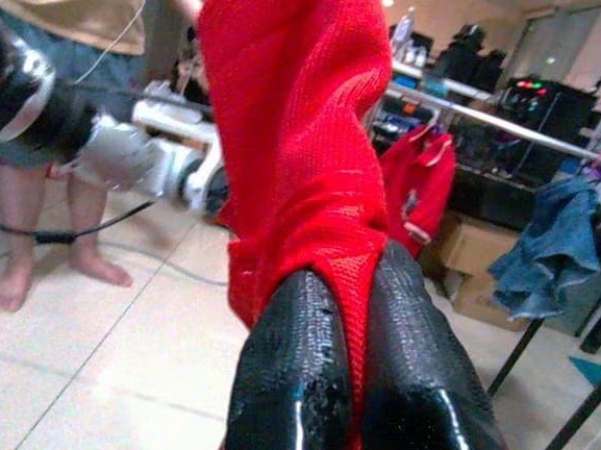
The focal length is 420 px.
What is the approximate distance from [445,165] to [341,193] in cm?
115.8

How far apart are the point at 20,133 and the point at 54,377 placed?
96.3 cm

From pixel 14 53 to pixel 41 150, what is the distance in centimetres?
6.8

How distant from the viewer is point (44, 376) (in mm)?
1038

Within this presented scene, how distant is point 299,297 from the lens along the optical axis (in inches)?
2.50

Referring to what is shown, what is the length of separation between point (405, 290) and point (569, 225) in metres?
1.09

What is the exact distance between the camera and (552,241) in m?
0.97

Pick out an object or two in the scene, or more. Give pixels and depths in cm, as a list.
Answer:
- red cloth (294, 123): 10.5 cm
- person (75, 30): 104.8 cm

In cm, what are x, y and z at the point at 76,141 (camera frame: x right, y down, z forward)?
(-16.7, -6.3, 31.3)

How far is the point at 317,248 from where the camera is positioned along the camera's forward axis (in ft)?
0.24

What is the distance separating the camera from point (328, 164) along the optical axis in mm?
89

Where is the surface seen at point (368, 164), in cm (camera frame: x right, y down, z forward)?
(1.5, -1.3, 9.0)

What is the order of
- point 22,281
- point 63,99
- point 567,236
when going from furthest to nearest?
point 22,281 > point 567,236 > point 63,99

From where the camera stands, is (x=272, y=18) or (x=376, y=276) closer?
(x=376, y=276)

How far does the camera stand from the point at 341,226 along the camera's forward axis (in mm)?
76

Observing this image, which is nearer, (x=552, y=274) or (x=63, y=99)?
(x=63, y=99)

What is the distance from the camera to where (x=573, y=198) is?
3.280ft

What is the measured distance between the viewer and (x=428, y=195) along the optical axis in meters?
1.14
